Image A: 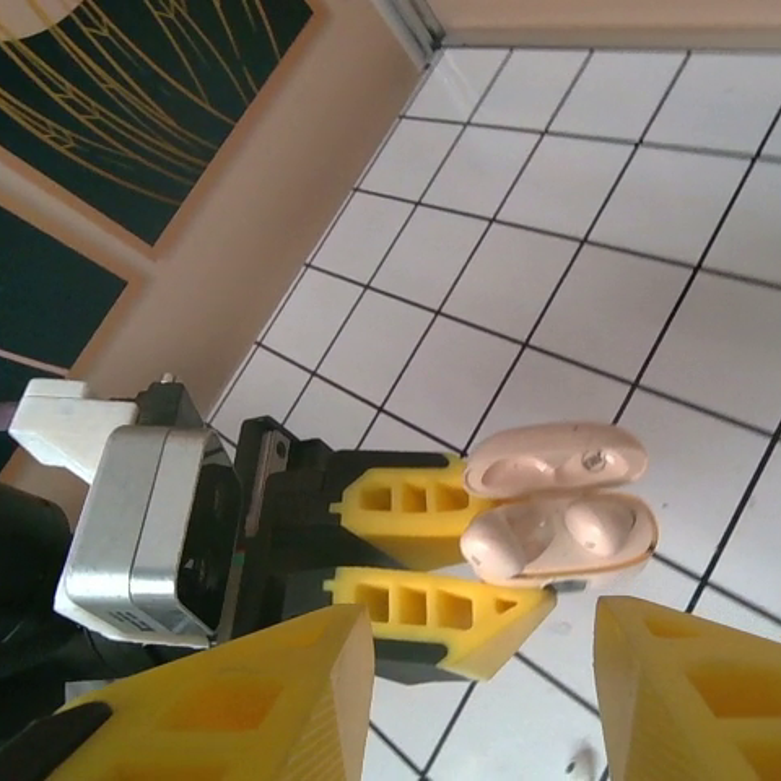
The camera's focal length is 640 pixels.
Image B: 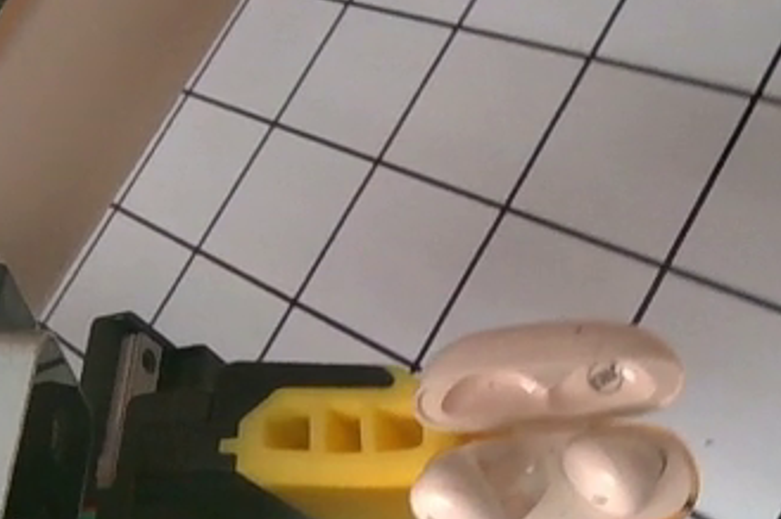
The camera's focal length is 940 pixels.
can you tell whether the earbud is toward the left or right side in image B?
right
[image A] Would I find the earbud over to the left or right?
right
